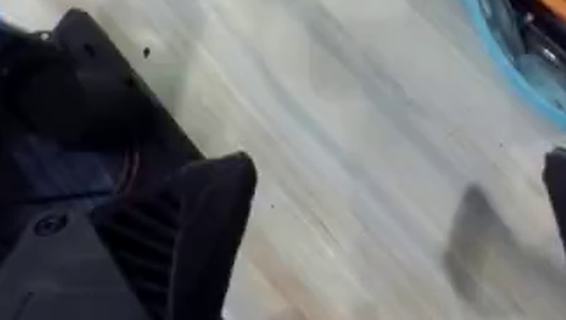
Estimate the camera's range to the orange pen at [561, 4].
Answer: roughly 33.6 centimetres
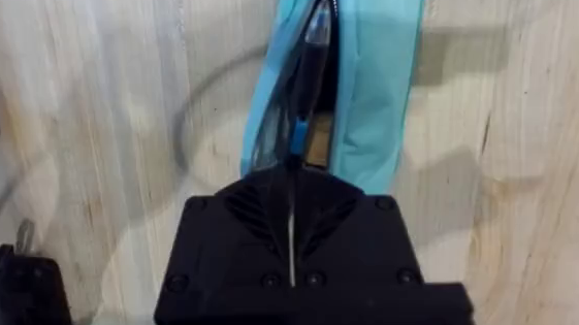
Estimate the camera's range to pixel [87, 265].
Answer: roughly 37.3 centimetres
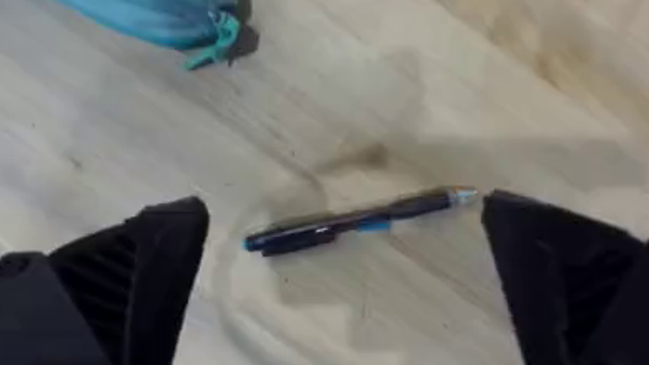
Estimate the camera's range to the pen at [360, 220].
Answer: roughly 37.2 centimetres
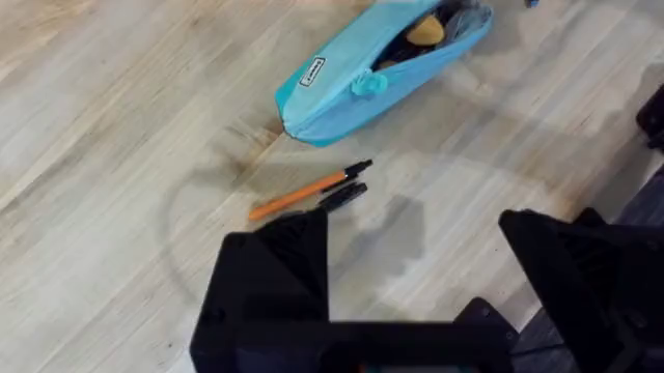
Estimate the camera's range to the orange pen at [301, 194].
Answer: roughly 40.4 centimetres
